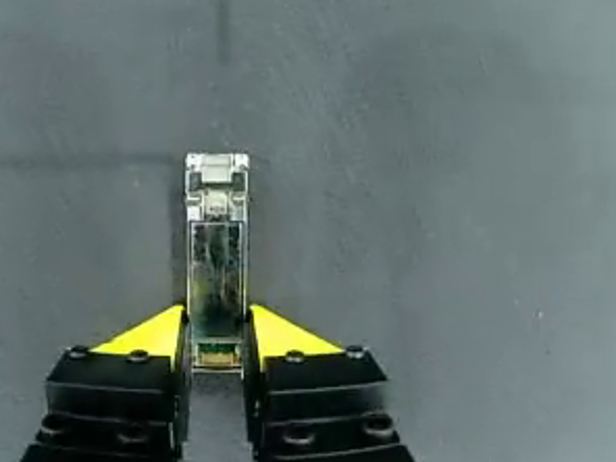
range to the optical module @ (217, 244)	10.5cm
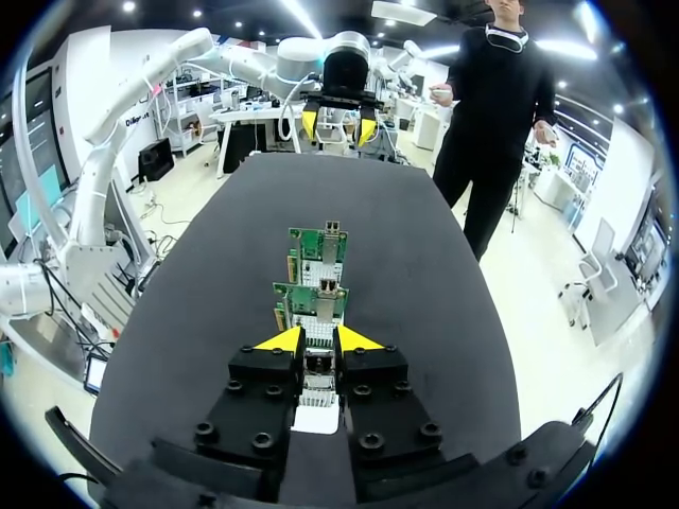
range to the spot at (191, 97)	281.9cm
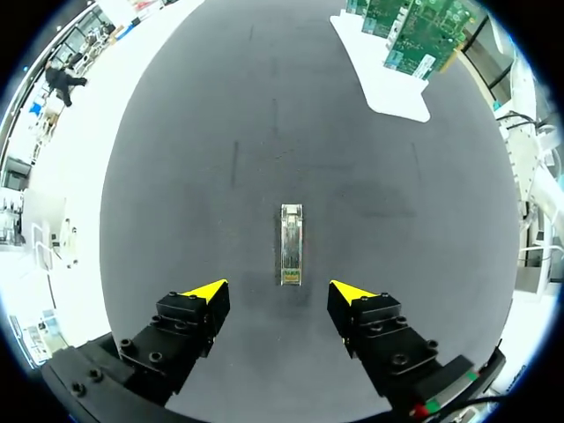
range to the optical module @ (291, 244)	13.0cm
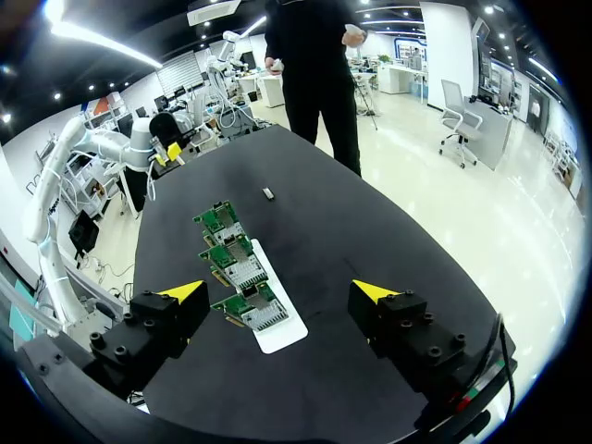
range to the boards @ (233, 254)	24.3cm
